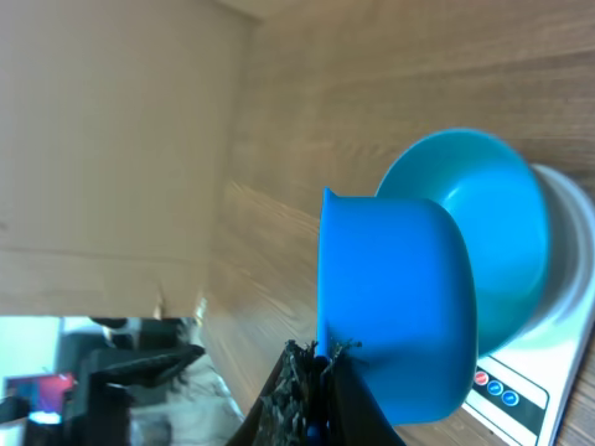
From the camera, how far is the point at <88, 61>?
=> 0.834 m.
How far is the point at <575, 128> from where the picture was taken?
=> 0.303 m.
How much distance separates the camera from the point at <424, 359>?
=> 0.105 m.
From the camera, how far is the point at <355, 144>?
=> 0.561 m.
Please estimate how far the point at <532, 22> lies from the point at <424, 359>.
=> 0.371 m.
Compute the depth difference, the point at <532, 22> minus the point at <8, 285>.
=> -0.562 m.
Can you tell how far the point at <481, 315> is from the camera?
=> 0.317 m.
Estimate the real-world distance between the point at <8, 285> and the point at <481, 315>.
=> 0.975 m.
